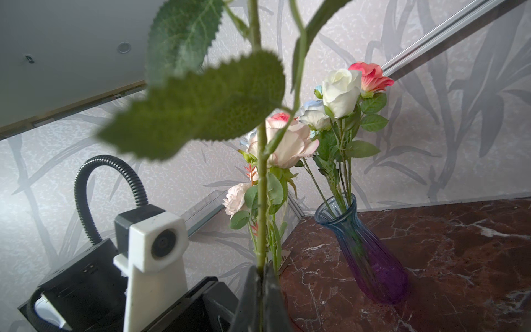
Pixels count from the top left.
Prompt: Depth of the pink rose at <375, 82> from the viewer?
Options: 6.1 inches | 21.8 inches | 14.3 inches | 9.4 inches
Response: 14.3 inches

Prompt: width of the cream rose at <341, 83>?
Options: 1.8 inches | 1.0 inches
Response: 1.8 inches

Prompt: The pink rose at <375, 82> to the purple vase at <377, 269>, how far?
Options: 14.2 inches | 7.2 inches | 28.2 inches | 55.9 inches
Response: 14.2 inches

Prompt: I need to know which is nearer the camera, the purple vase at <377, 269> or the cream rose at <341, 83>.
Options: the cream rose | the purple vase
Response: the cream rose

